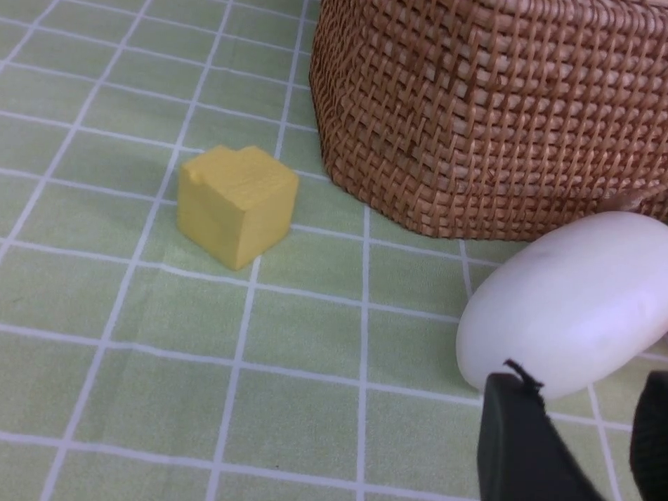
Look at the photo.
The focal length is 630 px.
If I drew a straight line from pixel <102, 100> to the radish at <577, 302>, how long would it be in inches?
9.8 inches
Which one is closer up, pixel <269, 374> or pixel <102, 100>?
pixel <269, 374>
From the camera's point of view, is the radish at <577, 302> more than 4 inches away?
yes
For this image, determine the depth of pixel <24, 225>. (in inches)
10.3 inches
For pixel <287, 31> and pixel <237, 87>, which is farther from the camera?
pixel <287, 31>
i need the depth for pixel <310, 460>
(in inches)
8.5 inches
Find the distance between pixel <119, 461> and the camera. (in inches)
8.0 inches
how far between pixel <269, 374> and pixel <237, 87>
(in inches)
7.5 inches
